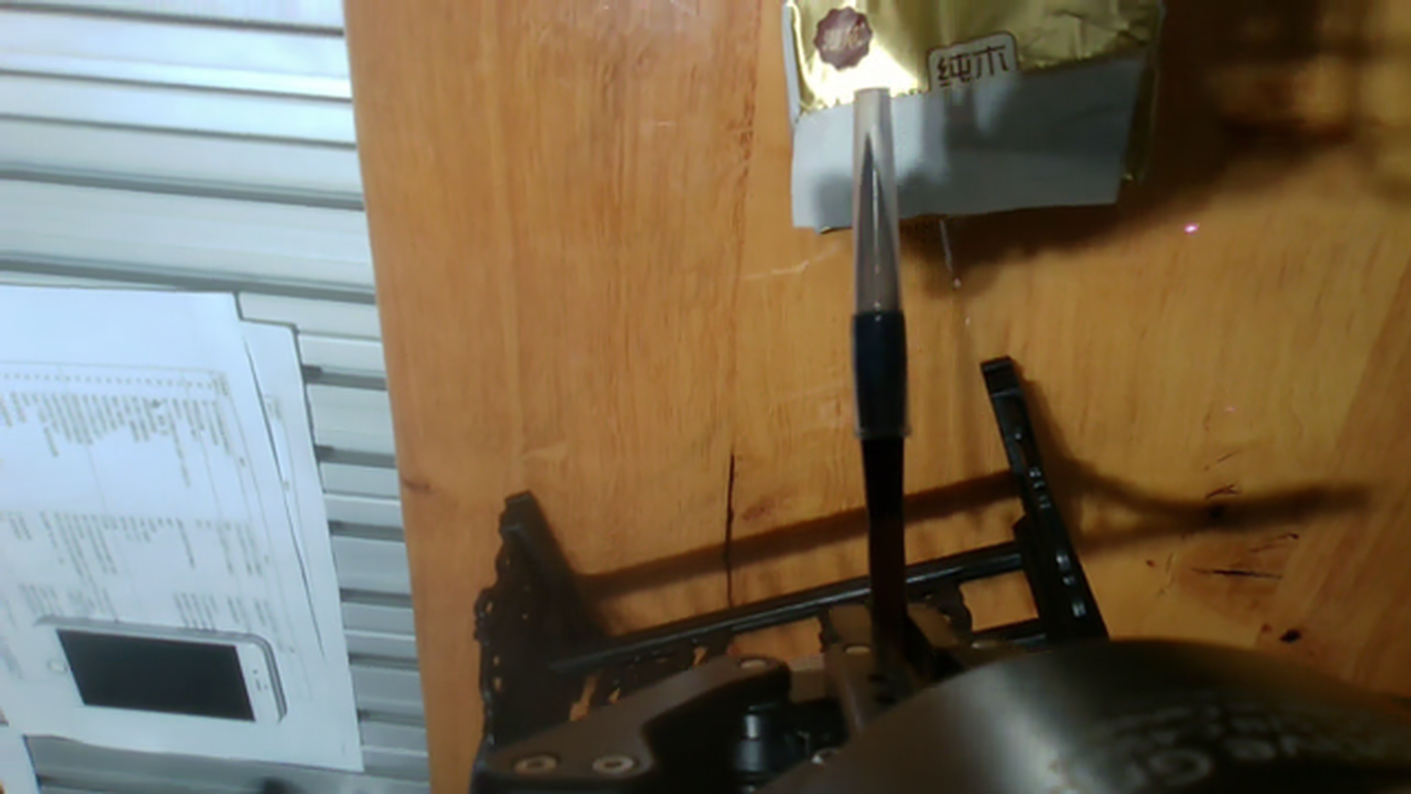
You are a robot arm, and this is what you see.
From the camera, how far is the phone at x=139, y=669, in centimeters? Roughly 58.6 cm from the viewpoint.
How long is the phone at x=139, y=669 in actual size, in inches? Looks like 5.5 in.
